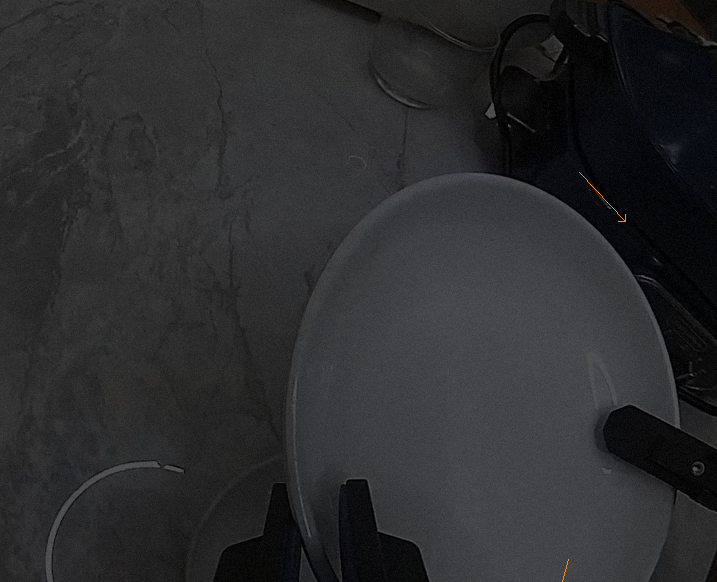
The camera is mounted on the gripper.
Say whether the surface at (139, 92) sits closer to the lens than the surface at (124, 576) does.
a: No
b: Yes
a: No
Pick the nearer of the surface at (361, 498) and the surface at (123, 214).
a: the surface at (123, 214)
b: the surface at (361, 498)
b: the surface at (361, 498)
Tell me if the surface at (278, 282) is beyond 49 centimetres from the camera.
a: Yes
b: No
b: No
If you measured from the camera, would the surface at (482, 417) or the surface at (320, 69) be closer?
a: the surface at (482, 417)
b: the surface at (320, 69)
a: the surface at (482, 417)
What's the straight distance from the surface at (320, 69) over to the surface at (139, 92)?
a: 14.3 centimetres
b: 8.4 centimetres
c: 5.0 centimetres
a: 14.3 centimetres
